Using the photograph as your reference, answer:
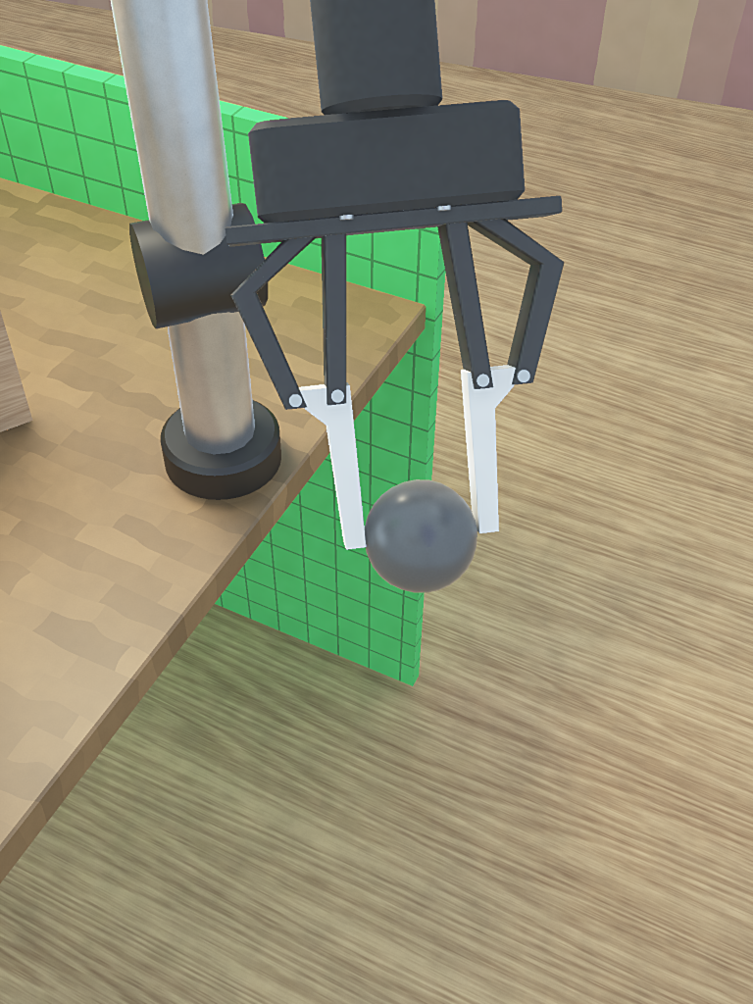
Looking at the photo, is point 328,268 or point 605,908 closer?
point 328,268

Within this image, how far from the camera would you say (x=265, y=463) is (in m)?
0.853

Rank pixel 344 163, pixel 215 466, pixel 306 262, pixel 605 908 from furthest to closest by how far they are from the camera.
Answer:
1. pixel 605 908
2. pixel 306 262
3. pixel 215 466
4. pixel 344 163

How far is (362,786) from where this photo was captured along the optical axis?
4.591ft

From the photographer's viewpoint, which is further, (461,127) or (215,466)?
(215,466)

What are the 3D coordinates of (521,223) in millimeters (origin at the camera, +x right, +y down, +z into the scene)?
(313, -605, 2336)

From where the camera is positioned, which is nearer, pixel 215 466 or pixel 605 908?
pixel 215 466

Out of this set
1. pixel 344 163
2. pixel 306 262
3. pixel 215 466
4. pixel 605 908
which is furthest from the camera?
pixel 605 908

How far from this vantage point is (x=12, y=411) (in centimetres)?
90.3

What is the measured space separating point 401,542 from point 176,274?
39.4 cm

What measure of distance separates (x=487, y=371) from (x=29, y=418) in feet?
2.056

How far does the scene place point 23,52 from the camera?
1.089 m

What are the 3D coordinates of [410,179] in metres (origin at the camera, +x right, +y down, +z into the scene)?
(0.012, -0.110, 0.367)

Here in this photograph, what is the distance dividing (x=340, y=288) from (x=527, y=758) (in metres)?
1.152

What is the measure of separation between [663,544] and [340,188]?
141.9cm

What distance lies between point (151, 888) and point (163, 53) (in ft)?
3.286

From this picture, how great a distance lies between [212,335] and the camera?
765 mm

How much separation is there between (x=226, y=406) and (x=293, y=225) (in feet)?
1.494

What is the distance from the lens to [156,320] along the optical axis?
732 mm

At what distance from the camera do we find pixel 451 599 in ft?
5.299

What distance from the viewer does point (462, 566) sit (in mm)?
396

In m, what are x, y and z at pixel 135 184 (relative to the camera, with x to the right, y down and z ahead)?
(-0.249, -0.328, 1.115)

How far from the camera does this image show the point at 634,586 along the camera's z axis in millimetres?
1636
